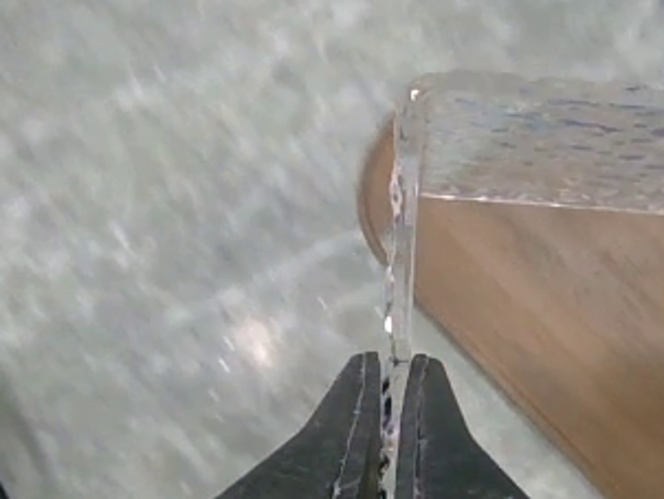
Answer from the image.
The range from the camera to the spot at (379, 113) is 430mm.
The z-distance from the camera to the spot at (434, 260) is 368mm.
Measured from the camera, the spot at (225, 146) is 459mm away.
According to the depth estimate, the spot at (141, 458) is 426mm from the camera.
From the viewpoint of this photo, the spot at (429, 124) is 144mm away.
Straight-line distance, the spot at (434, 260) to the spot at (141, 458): 175mm.
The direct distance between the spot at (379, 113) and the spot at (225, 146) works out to 85mm.
